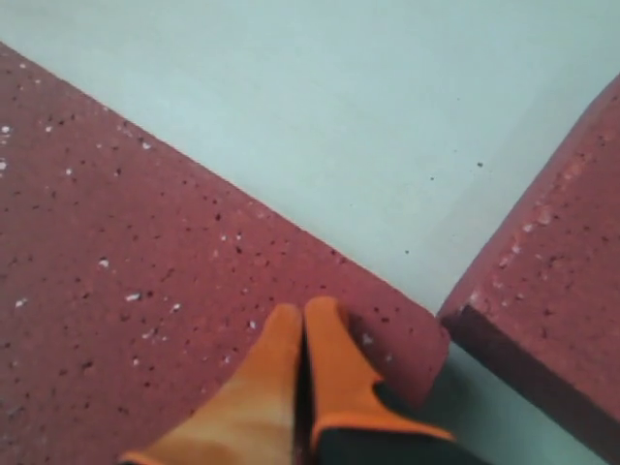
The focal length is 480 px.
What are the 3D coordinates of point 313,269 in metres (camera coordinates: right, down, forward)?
(0.001, 0.015, 0.129)

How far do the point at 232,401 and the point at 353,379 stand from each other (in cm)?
2.1

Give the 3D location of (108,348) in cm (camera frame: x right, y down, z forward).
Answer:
(-5.3, 3.6, 12.7)

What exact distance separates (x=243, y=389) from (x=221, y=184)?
7.4 centimetres

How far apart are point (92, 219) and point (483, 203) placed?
0.124m

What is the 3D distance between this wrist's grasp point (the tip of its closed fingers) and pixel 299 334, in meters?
0.022

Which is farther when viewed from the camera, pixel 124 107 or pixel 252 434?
pixel 124 107

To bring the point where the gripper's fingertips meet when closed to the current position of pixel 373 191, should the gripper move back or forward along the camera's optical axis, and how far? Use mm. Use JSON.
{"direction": "forward", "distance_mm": 45}

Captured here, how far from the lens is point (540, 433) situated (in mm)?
140

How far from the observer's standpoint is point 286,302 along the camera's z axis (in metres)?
0.128

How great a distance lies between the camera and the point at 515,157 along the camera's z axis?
0.166 meters

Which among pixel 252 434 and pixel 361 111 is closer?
pixel 252 434

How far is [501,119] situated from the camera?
0.171 meters

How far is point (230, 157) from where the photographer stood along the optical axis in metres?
0.172

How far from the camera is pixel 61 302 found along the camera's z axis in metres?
0.132

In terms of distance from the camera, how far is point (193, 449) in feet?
0.199

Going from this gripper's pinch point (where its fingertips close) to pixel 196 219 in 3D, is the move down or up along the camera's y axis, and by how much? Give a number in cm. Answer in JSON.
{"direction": "up", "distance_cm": 3.0}

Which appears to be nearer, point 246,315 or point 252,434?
point 252,434

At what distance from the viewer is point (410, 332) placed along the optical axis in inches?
4.83

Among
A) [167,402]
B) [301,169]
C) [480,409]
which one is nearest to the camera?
[167,402]

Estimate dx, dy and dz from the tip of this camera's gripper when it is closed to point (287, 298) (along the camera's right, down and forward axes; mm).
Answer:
(-5, -9, 8)

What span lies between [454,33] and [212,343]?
0.143 m

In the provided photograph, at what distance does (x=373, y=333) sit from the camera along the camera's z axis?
4.84 inches

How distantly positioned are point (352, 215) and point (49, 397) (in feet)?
0.333

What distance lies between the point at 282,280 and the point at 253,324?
1.4 cm

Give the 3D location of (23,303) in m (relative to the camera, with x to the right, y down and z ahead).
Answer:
(-0.078, 0.025, 0.132)

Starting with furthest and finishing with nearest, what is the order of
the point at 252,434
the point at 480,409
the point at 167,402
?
the point at 480,409 > the point at 167,402 > the point at 252,434
